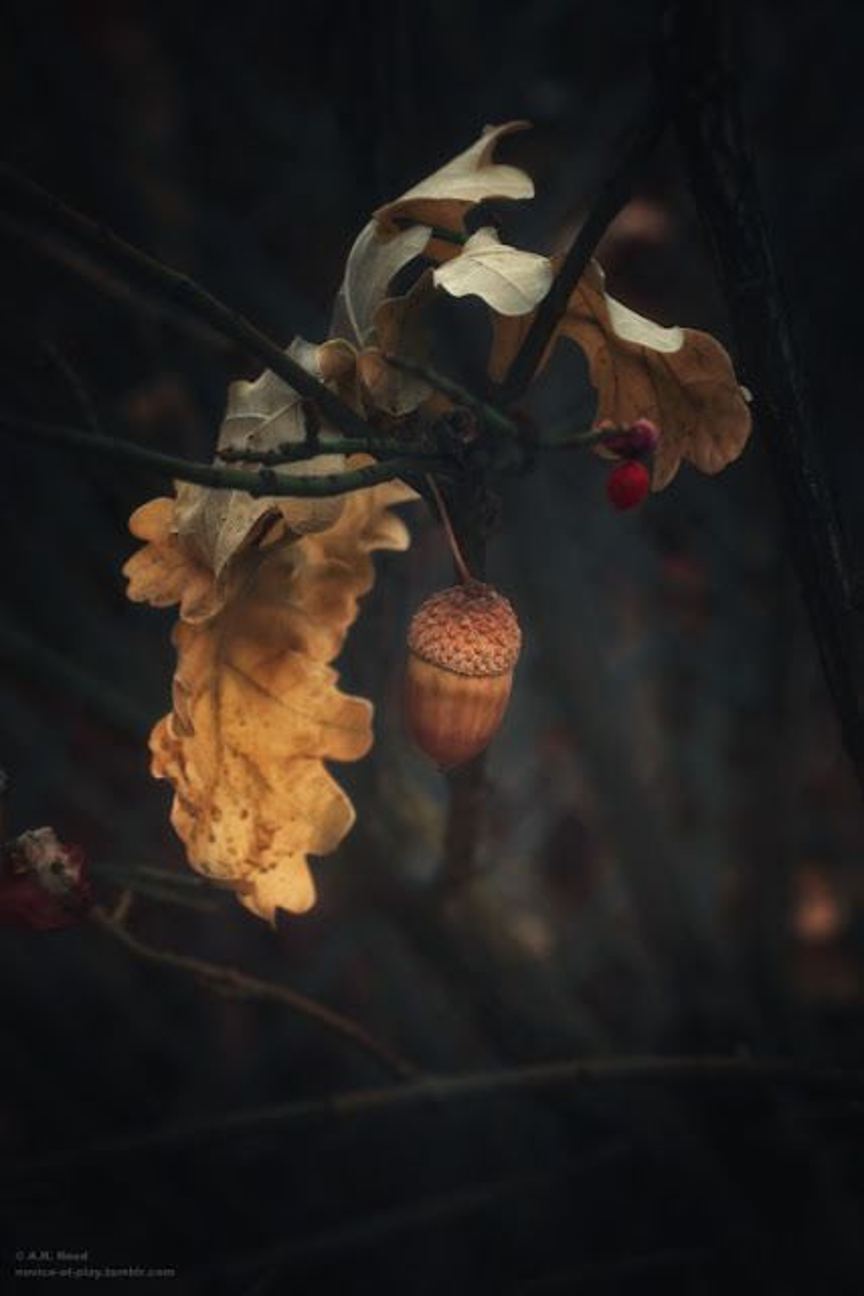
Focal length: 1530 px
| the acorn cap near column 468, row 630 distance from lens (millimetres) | 230 |
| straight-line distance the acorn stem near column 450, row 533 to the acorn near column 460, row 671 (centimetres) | 2.1 |
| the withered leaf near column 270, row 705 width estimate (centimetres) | 3.2 |
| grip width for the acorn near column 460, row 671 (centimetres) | 1.6 |
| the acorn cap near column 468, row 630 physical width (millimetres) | 17 |
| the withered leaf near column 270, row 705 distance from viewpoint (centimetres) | 24.4 |
